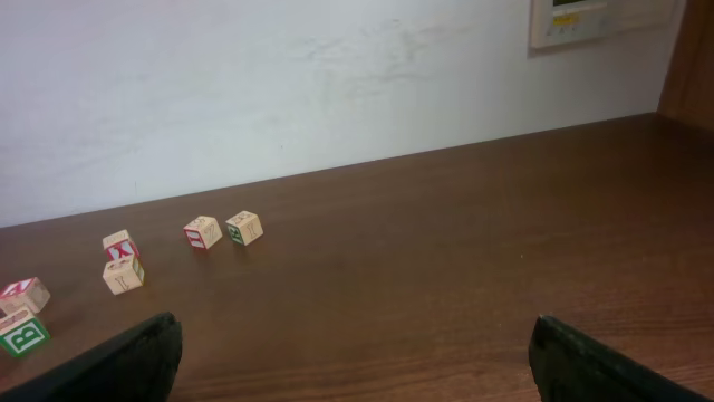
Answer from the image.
which one is more distant point (677, 216) or point (267, 29)
Answer in a sentence.
Point (267, 29) sits farther back.
Quick sanity check: point (309, 37) more than 30 centimetres out from the camera? Answer yes or no.
yes
is the camera less than 30 centimetres away from point (329, 283)
Answer yes or no.
no
Compute the depth of point (433, 310) in camera coordinates. Answer in a sentence.
I'd say 32 centimetres.
Please tell me the depth of point (488, 334) as seen from the camera. Answer in a sentence.
Its depth is about 29 centimetres.
What is the distance between the camera and point (567, 22)? Answer in a sentence.
It's roughly 54 centimetres from the lens.
